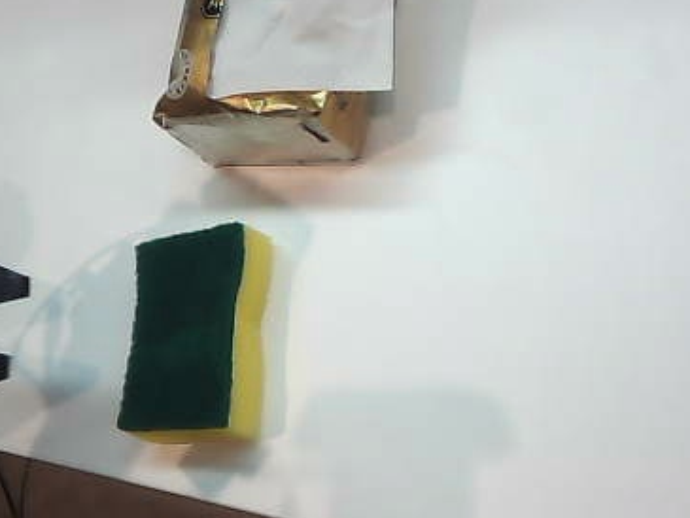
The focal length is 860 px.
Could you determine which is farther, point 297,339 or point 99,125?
point 99,125

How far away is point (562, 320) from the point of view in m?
0.351

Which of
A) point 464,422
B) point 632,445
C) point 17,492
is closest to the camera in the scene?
point 632,445

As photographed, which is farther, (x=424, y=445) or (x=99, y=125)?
(x=99, y=125)

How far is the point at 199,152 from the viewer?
467mm

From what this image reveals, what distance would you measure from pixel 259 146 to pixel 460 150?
103 mm

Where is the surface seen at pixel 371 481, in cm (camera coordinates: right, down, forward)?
(1.2, 9.7, 37.2)

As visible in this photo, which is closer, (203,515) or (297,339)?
(297,339)

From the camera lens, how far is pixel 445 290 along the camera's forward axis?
1.254 feet

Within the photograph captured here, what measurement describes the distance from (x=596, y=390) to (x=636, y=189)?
8.1 cm

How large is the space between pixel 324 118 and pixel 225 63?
5.6cm

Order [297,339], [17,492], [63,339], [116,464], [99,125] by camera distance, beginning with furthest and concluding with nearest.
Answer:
[17,492]
[99,125]
[63,339]
[116,464]
[297,339]

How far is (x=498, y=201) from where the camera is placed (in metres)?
0.383

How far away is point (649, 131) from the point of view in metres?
0.358

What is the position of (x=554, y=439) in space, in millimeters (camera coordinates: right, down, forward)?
(81, 70, 337)

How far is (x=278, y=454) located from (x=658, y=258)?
7.33 inches

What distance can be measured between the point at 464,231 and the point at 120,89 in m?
0.272

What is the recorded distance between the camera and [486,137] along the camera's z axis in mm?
396

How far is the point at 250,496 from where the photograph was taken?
402 millimetres

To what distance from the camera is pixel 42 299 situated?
0.531 meters

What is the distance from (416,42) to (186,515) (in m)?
1.157

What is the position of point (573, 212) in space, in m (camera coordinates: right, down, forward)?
(0.093, -0.018, 0.363)

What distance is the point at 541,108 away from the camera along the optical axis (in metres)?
0.386
